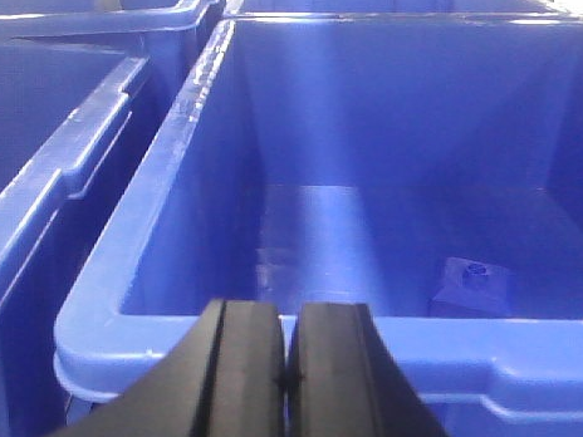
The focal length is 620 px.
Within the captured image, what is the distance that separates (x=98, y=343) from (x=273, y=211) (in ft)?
1.389

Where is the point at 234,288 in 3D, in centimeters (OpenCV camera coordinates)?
(-4.3, 5.3, 47.2)

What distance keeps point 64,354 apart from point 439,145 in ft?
1.660

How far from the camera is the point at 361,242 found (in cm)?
53.9

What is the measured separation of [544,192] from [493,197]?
5.3 cm

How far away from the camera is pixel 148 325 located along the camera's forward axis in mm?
173

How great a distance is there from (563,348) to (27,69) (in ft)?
1.403

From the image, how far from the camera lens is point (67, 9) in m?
0.764

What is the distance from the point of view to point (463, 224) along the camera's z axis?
22.42 inches

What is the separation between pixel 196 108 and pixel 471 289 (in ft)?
0.600

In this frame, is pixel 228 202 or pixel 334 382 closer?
pixel 334 382

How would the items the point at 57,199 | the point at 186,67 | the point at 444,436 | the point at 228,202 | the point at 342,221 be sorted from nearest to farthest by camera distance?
1. the point at 444,436
2. the point at 57,199
3. the point at 228,202
4. the point at 186,67
5. the point at 342,221

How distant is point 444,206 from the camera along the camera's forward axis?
1.965 feet

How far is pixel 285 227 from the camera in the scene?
0.559m

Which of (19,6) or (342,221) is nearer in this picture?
(342,221)

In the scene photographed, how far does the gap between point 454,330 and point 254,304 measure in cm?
7.7

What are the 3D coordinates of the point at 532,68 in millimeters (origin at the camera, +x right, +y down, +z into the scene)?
(222, -139, 583)

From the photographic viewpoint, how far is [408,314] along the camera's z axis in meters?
0.449

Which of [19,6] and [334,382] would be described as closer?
[334,382]

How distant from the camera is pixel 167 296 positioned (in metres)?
0.245

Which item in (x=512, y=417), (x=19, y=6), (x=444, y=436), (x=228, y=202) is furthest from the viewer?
(x=19, y=6)

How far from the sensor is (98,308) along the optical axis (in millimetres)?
179

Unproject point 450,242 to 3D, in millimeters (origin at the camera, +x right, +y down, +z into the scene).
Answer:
(136, 21, 542)
